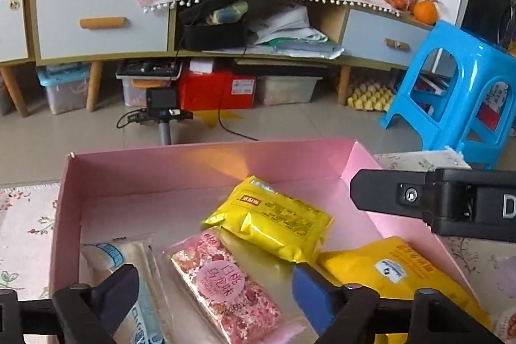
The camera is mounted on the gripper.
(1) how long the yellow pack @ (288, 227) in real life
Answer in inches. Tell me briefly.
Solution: 3.0 in end to end.
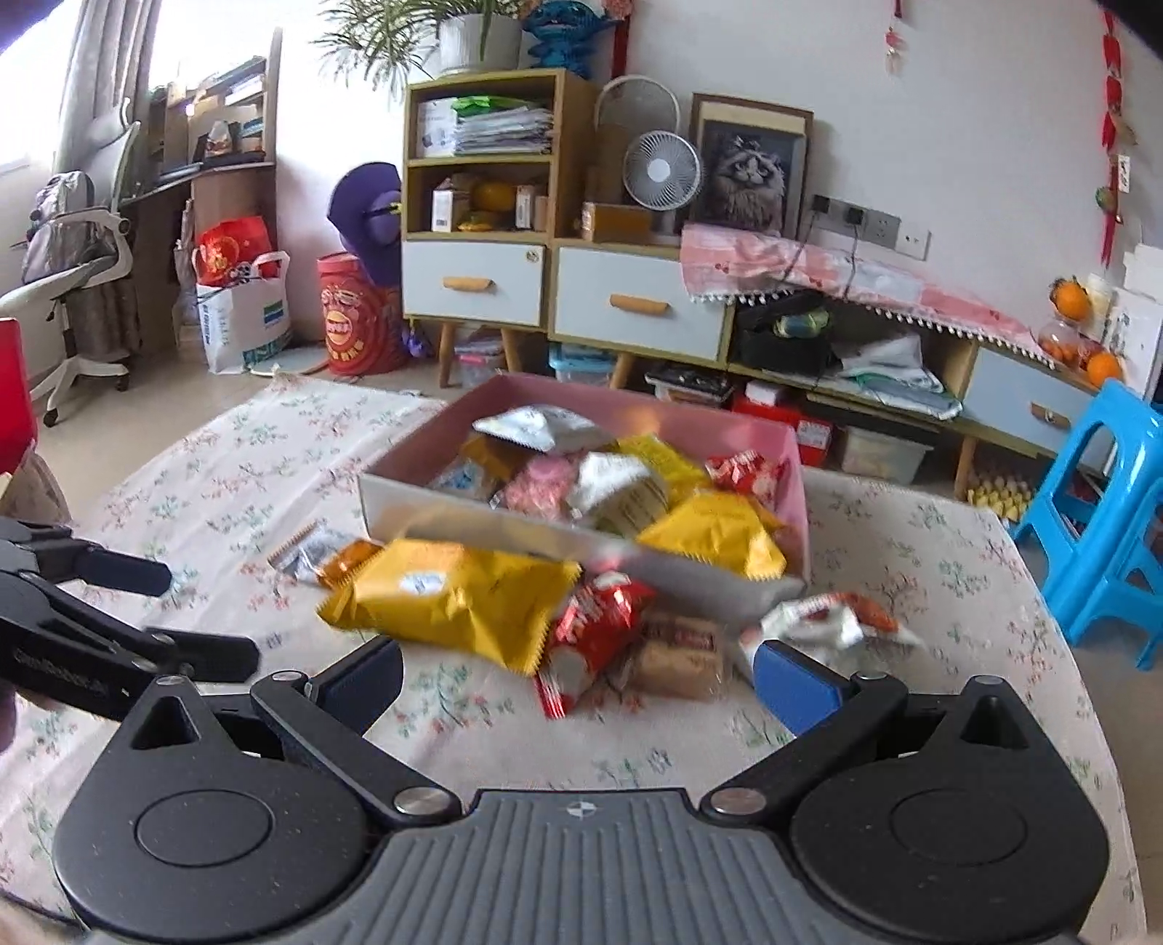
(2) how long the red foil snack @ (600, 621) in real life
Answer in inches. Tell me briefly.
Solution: 2.9 in end to end.
